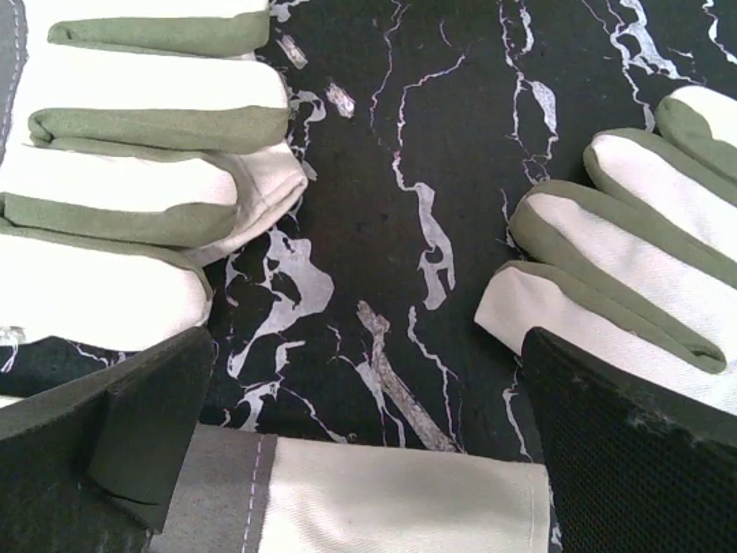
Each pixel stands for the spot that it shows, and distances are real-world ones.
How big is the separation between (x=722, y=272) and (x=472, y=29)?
147mm

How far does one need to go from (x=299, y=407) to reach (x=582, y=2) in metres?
0.225

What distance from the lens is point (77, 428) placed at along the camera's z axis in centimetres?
8.3

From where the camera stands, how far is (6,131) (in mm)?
195

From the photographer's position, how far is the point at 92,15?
0.200m

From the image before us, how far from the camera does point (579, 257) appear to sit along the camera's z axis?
19.2cm

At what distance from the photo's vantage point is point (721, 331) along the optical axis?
0.183 meters

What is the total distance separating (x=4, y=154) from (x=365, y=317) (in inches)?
5.61

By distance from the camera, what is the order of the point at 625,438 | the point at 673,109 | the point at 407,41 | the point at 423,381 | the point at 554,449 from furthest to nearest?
the point at 407,41
the point at 673,109
the point at 423,381
the point at 554,449
the point at 625,438

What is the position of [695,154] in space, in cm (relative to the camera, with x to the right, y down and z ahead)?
(12.8, -4.7, 20.5)

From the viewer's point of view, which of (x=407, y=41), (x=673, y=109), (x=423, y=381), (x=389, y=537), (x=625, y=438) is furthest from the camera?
(x=407, y=41)

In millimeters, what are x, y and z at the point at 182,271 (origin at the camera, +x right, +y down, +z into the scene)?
(-62, -2, 178)

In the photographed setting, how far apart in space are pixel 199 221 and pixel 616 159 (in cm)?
15.6

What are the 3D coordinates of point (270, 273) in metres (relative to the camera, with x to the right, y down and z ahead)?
(-0.036, -0.001, 0.199)

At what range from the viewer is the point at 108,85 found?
195 millimetres

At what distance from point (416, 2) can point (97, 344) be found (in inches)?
7.90

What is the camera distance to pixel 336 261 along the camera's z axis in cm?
20.1

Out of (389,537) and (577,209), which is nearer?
(389,537)

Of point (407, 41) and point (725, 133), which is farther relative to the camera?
point (407, 41)

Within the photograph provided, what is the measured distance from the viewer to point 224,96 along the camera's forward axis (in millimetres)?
194

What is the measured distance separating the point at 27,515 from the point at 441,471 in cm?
12.8

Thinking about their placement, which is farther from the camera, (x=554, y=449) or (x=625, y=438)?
(x=554, y=449)

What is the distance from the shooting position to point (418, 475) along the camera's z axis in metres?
0.174
